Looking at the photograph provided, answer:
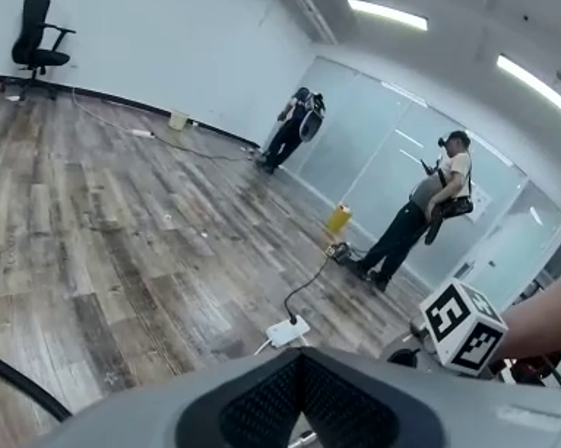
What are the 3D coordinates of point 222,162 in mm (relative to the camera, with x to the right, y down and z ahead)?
(-689, -739, 2608)

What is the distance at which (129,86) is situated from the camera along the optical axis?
2561mm

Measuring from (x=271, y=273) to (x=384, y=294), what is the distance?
1.292 meters

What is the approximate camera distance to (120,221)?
95.3 cm

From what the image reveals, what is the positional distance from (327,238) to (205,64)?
10.724 feet

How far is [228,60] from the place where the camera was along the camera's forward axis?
10.761 feet

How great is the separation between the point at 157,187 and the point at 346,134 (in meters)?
3.435

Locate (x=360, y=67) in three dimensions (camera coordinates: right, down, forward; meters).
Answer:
(1.445, -2.986, 3.631)

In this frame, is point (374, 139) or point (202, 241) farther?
point (374, 139)

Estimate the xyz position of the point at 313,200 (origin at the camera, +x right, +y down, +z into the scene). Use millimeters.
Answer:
(522, -378, 3516)

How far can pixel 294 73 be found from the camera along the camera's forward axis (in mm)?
4252

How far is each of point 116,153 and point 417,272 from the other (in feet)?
13.401

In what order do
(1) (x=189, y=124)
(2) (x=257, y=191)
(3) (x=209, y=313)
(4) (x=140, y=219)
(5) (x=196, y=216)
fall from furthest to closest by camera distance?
(1) (x=189, y=124) > (2) (x=257, y=191) > (5) (x=196, y=216) > (4) (x=140, y=219) > (3) (x=209, y=313)

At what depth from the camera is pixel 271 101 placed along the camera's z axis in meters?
4.378

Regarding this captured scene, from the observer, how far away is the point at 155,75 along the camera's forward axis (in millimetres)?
2711

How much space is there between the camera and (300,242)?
185.8 cm

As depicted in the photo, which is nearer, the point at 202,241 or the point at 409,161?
the point at 202,241

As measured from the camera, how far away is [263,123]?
15.196 feet

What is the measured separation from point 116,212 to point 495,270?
5089 mm

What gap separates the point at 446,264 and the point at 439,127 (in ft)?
7.300

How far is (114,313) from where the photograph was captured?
1.972 ft

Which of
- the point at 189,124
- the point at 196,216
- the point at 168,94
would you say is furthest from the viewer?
the point at 189,124

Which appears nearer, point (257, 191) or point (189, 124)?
point (257, 191)
